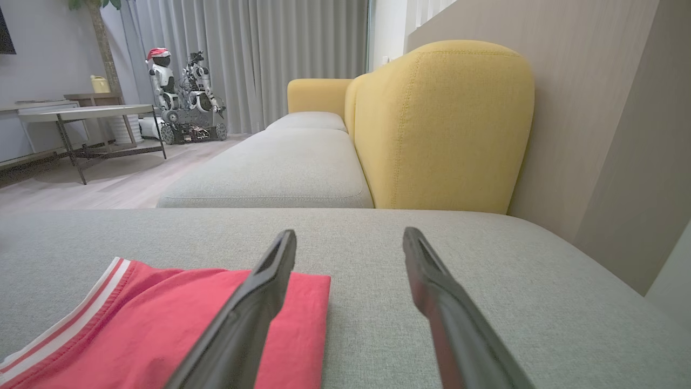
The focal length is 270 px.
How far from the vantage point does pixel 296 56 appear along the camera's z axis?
10.951 feet

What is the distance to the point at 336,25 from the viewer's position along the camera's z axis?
3.221 metres

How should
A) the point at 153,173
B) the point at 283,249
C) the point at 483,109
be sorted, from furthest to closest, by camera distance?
the point at 153,173, the point at 483,109, the point at 283,249

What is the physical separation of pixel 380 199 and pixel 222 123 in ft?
10.532

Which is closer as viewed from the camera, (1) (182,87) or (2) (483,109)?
(2) (483,109)

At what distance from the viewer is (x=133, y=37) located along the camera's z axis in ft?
10.013

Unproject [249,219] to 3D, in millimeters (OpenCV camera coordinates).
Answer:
(-158, 5, 435)

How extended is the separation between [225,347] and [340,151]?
39.28 inches

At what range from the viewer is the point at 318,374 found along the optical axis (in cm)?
18.8

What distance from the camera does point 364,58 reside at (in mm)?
3383

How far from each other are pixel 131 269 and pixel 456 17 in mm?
1233

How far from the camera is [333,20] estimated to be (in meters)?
3.195

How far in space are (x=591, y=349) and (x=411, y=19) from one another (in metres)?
1.878

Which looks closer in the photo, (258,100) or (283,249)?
(283,249)

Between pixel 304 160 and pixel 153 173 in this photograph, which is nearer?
pixel 304 160

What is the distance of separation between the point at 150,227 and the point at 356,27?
370.3cm

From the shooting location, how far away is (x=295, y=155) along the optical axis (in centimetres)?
88.9

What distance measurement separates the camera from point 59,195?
60.51 inches

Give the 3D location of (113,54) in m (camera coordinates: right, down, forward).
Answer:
(-2.579, -1.799, 2.826)

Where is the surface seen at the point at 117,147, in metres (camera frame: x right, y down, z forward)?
(-2.320, -0.702, 2.644)

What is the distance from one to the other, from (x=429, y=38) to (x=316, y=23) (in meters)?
2.562

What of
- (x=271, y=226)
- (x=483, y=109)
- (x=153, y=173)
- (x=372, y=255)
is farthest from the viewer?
(x=153, y=173)

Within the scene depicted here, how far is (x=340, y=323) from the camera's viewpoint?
9.57 inches
